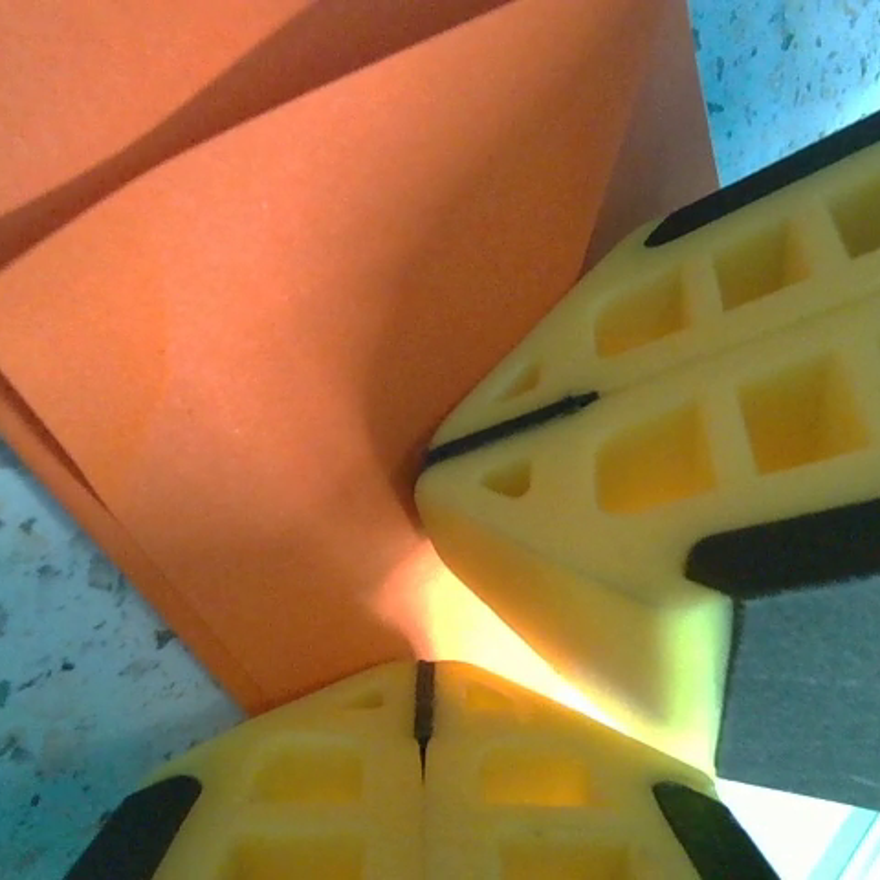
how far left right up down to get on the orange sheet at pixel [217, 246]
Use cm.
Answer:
The move is 1.9 cm to the left and 5.9 cm up.
